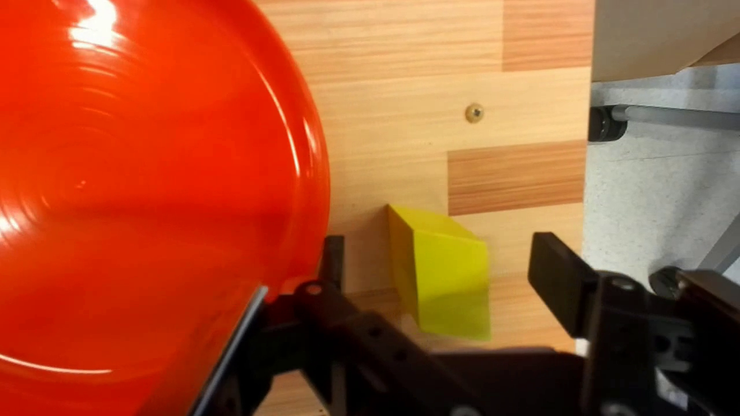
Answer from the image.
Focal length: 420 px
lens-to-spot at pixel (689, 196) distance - 98 centimeters.
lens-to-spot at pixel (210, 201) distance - 17 centimeters.
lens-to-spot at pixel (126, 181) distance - 16 centimeters.
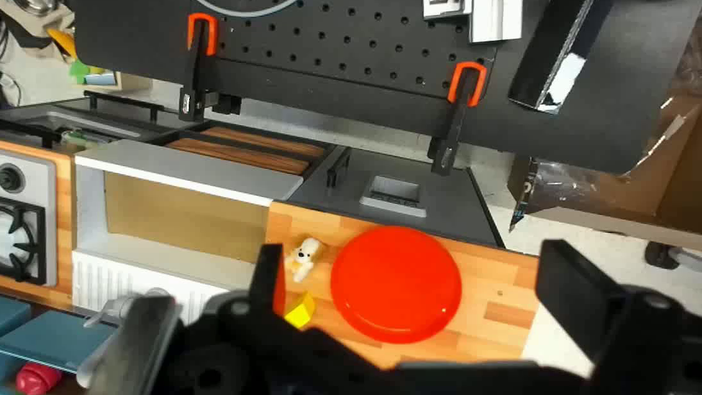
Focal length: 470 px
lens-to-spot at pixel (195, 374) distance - 11 centimeters.
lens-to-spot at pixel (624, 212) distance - 111 centimeters.
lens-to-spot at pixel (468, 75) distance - 47 centimeters.
